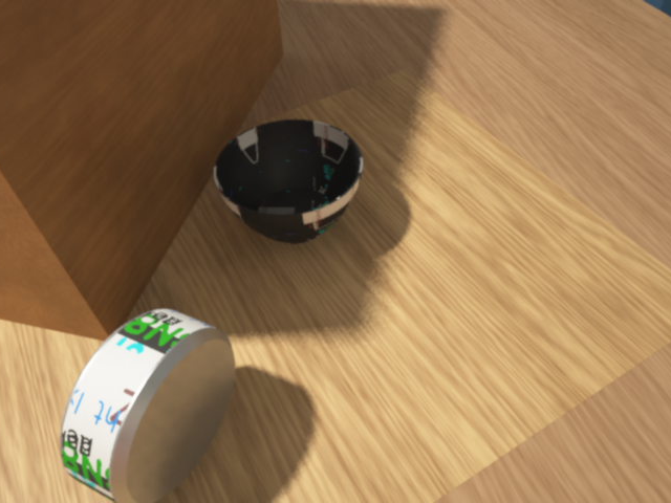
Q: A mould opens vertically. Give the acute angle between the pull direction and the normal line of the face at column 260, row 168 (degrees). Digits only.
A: 63
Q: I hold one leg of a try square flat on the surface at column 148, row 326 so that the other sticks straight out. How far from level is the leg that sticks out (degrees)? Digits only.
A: 65
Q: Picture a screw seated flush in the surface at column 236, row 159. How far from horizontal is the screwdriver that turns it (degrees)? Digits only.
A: 16
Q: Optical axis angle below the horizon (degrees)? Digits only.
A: 49
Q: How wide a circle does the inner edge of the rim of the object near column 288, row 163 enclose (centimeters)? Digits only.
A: 9
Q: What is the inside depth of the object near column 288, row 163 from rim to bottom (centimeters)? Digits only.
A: 5
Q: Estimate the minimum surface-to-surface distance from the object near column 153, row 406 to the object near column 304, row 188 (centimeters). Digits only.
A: 8
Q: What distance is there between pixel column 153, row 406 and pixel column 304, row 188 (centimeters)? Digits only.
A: 22
